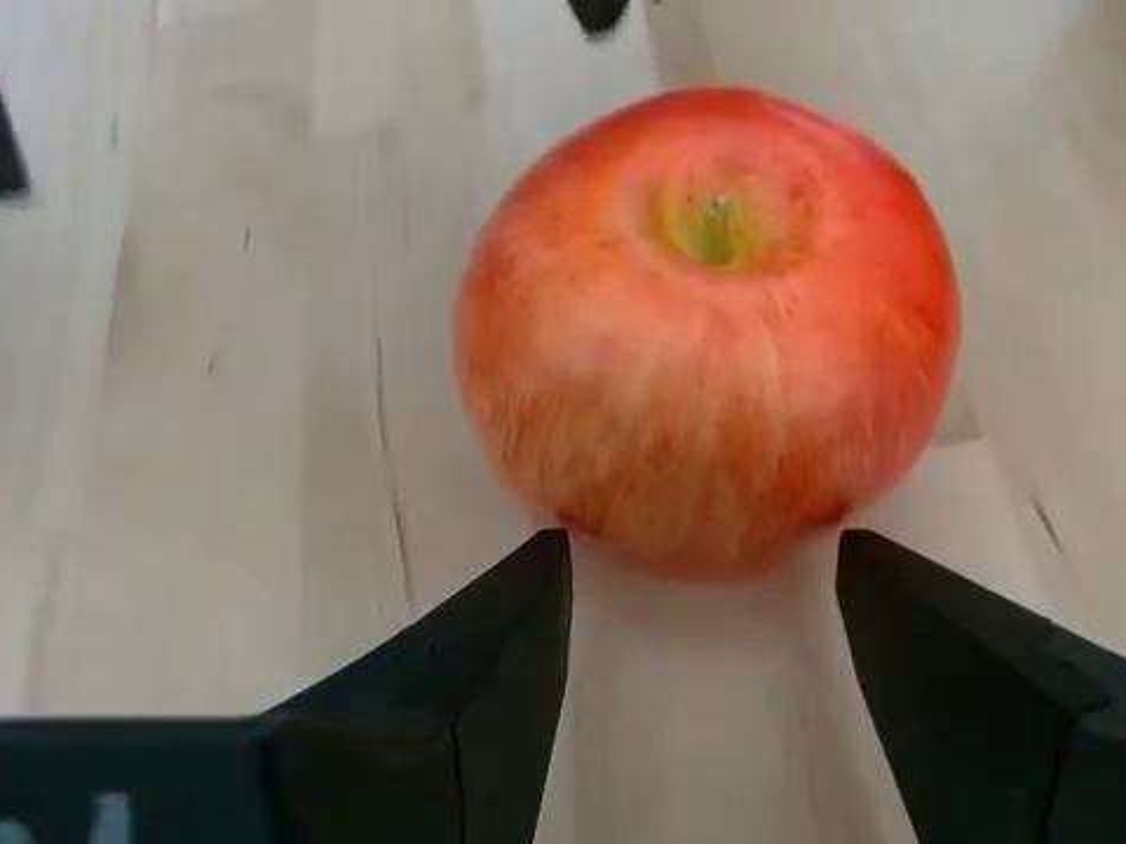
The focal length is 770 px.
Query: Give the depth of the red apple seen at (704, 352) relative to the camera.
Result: 9 cm
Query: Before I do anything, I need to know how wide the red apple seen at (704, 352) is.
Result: 7 cm
